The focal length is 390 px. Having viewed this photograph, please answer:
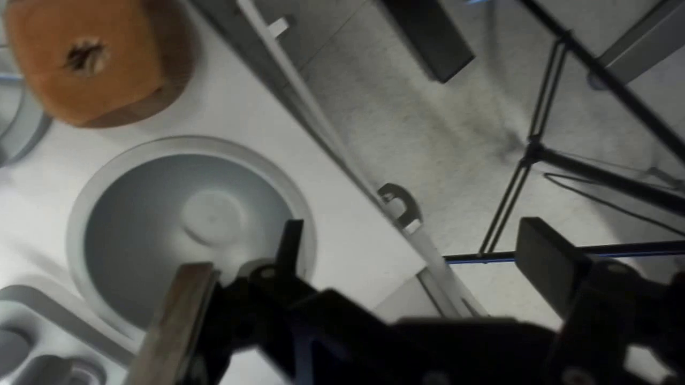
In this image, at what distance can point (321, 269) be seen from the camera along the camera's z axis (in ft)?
0.957

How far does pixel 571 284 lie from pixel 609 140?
109.7 centimetres

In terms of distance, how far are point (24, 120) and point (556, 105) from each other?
3.449ft

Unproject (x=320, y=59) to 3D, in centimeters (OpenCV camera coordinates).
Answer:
(-5.1, -28.9, 84.2)

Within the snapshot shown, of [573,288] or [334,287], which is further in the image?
[334,287]

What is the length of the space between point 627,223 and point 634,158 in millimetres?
192

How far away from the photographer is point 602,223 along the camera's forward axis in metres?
1.097

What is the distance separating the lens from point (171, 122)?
0.801 ft

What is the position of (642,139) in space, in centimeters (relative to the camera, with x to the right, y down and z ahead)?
(77.9, -14.3, 102.7)

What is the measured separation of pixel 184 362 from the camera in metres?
0.081

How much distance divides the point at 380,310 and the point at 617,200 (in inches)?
41.85

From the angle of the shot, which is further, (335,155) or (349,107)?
(349,107)

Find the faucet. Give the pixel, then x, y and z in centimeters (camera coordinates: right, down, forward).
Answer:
(47,325), at (-19.0, 8.4, 25.2)

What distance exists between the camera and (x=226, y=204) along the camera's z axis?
278mm

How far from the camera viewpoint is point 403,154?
36.56 inches

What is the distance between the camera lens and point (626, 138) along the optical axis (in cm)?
102.2

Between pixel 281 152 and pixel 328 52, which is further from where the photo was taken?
pixel 328 52

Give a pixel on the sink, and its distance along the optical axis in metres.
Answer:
[160,208], 0.270 metres

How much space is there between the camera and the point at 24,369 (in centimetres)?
25.0
